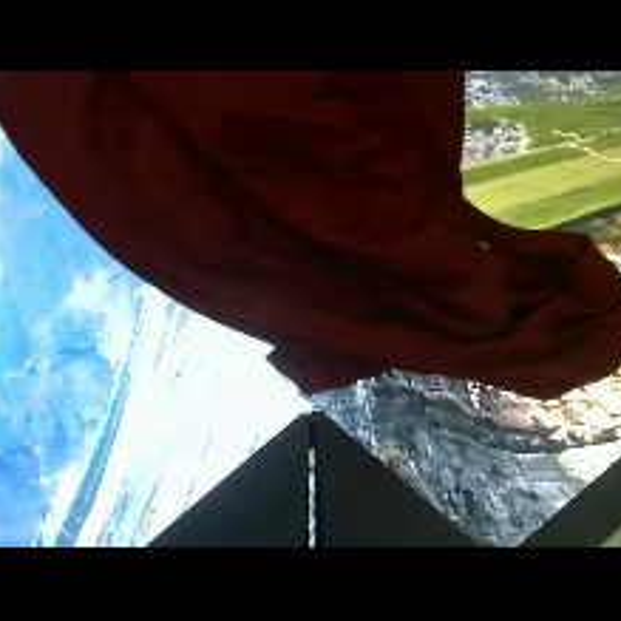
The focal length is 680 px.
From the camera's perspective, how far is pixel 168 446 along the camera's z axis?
556mm

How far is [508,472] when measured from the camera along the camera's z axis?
497 millimetres

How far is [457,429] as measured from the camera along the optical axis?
0.512 m

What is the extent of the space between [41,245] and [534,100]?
463 mm

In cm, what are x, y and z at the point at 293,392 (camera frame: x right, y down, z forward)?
(-1.4, 6.7, 55.6)

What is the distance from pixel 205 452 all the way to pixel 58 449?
5.05 inches

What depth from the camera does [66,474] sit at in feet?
1.842

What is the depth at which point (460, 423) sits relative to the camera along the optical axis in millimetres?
513

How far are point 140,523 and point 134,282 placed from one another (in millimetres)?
208

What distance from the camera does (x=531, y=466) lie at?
49.7cm

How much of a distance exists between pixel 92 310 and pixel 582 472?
1.379 feet

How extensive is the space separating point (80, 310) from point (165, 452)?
0.501ft

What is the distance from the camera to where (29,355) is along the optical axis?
0.594 m

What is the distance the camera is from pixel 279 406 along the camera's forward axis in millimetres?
558

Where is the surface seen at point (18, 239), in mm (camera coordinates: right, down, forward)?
(-274, -67, 632)

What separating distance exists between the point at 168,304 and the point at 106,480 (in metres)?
0.157

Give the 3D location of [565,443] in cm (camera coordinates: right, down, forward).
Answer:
(18.6, 9.7, 50.0)

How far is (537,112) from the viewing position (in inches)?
23.52
